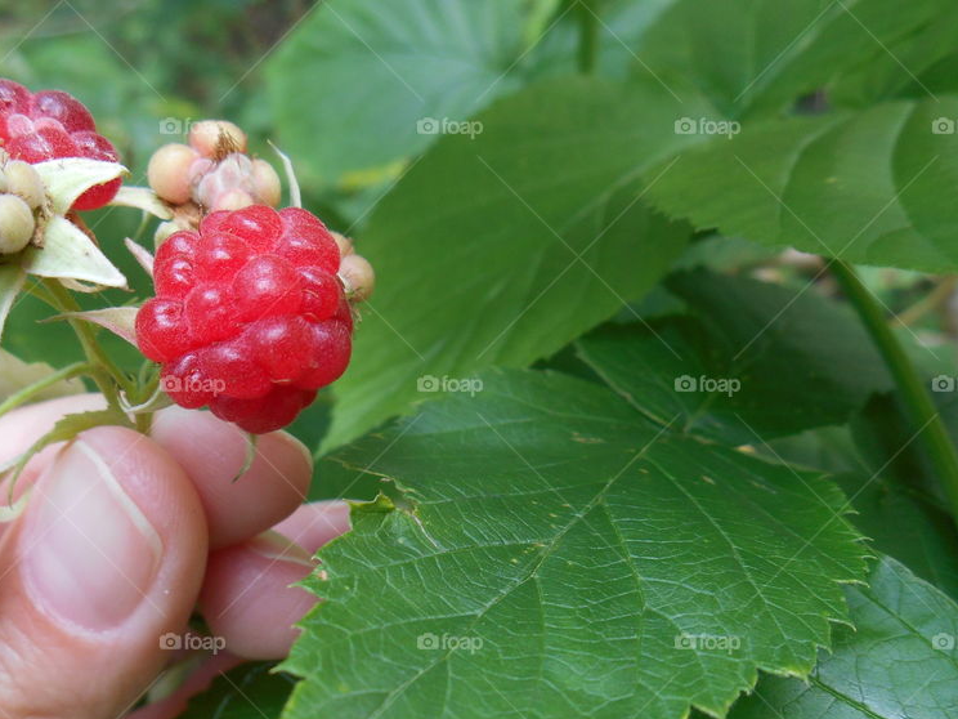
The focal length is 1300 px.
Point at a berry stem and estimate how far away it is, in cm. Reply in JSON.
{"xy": [1, 410], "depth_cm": 10.7}
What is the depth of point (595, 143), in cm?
15.7
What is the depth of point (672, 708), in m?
0.098
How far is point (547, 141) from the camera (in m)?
0.157
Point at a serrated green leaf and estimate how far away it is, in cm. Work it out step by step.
Position in the image: (542, 594)
Edge pixels: (285, 713), (831, 486)
Apparent span = sqrt((831 - 285)^2 + (713 - 486)^2) = 591 px
Actual span ≈ 4.7 cm
Distance from the camera = focal length * actual span / apparent span = 1300 * 4.7 / 591 = 10.3 cm
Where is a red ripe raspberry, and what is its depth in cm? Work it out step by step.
Position in the image: (247, 316)
Edge pixels: (224, 416), (273, 210)
Apparent span = sqrt((273 - 224)^2 + (416 - 210)^2) = 212 px
Actual span ≈ 1.5 cm
Distance from the camera = focal length * actual span / apparent span = 1300 * 1.5 / 212 = 9.2 cm
